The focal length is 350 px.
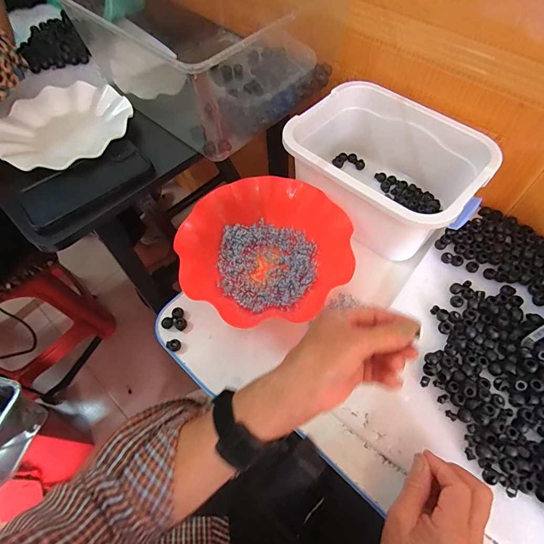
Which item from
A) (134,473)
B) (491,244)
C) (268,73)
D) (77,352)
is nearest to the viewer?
(134,473)

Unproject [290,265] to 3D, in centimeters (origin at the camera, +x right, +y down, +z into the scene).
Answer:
(2.7, -0.9, 49.7)

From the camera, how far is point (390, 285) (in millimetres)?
489

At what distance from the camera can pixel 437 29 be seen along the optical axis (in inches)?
17.27

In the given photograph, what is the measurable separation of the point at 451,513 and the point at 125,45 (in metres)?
0.72

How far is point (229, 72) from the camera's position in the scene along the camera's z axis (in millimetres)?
586

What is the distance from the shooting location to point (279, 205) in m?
0.53

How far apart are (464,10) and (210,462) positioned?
0.55 meters

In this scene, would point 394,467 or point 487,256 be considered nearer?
point 394,467

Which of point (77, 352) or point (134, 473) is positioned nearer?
point (134, 473)

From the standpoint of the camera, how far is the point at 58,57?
1.952 ft

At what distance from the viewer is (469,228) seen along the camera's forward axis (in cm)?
50.6

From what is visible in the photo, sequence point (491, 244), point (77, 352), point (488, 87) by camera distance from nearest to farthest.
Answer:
point (488, 87)
point (491, 244)
point (77, 352)

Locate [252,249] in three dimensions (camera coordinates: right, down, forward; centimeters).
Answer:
(-2.9, -3.4, 51.7)

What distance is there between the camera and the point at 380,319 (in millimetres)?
332

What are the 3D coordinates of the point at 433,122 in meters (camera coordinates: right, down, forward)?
(0.227, -0.211, 0.491)

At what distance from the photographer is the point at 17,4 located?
706 millimetres

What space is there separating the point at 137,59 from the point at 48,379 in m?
0.95

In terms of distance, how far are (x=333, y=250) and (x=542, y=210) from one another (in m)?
0.31

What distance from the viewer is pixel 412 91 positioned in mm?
512

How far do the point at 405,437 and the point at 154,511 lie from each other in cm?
26.0

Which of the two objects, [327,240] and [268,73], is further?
[268,73]

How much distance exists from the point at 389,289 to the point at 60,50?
2.209ft
